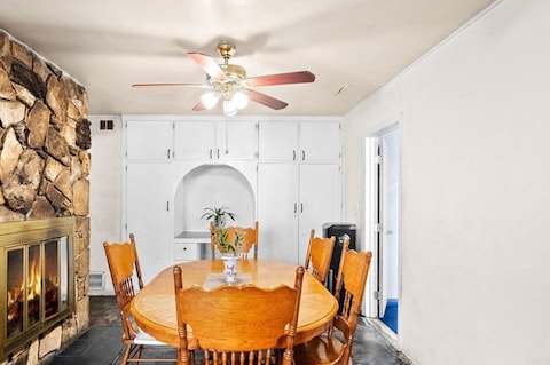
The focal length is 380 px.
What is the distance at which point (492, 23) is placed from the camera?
7.18 feet

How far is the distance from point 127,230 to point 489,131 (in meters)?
4.24

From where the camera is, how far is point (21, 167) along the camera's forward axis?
8.07ft

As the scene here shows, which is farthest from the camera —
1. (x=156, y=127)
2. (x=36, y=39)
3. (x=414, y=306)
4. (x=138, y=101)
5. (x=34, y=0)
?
(x=156, y=127)

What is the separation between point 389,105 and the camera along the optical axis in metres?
3.64

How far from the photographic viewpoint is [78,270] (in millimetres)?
3374

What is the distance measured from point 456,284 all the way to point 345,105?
263cm

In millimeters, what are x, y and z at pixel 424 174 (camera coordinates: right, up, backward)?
(1110, 61, -2947)

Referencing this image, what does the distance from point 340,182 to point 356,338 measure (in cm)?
210

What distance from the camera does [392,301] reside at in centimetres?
486

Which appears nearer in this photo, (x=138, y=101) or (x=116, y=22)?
(x=116, y=22)

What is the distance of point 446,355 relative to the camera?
8.57 feet

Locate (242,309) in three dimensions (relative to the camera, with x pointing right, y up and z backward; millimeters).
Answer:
(-130, -491, -1448)

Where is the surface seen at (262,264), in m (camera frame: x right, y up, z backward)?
(-0.11, -0.70, -3.22)

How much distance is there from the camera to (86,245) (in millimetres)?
3561

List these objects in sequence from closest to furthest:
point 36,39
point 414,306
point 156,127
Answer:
point 36,39
point 414,306
point 156,127

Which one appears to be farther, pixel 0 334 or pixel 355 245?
pixel 355 245

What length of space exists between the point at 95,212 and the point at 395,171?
13.0ft

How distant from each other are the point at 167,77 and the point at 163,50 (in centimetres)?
63

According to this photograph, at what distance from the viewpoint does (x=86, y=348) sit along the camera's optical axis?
10.4ft

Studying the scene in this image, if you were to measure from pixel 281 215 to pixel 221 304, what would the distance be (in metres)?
3.65

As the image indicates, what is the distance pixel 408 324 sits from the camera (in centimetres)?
319

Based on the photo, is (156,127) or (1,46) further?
(156,127)
